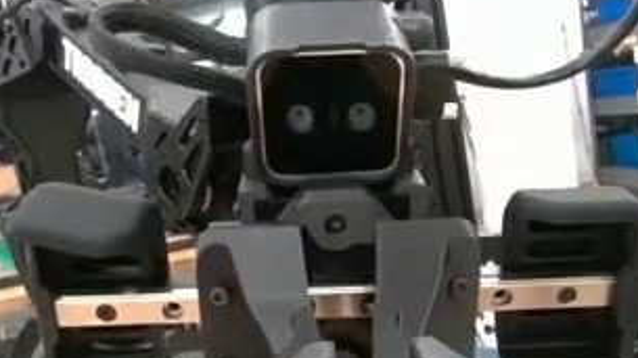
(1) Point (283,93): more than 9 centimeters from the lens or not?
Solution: yes
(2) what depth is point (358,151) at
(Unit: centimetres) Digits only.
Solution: 21.8
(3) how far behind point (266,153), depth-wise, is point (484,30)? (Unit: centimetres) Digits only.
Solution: 441.3
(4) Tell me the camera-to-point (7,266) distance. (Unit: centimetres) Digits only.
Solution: 203.0
